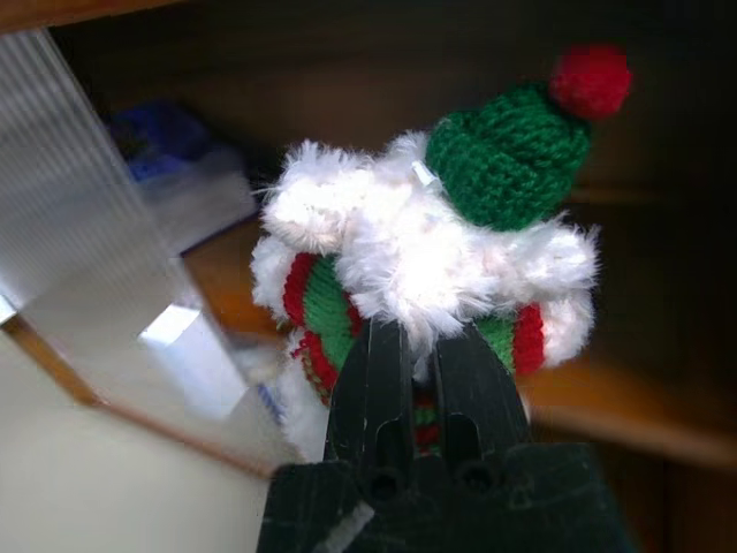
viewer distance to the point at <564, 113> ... 9 cm
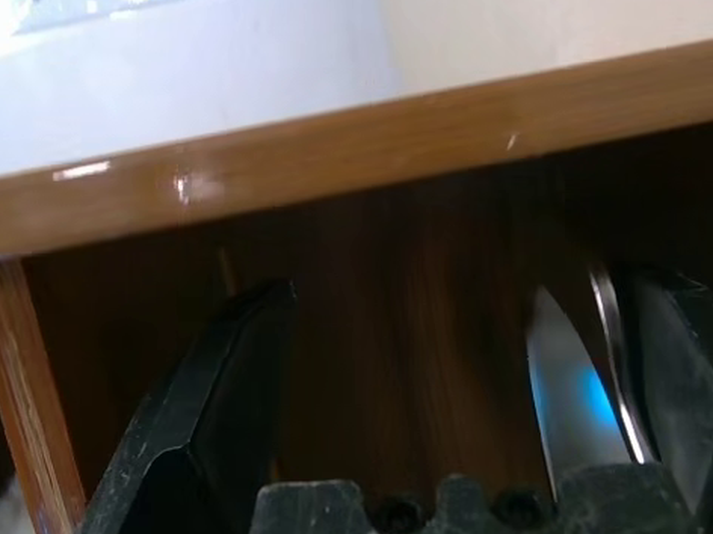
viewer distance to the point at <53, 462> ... 11 cm
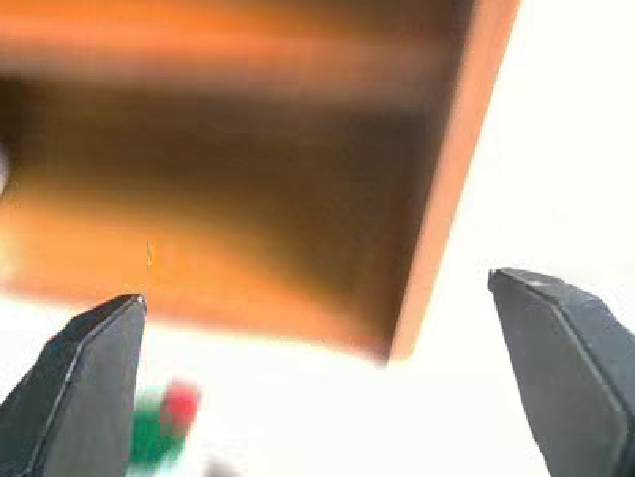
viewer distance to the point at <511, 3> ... 18 cm
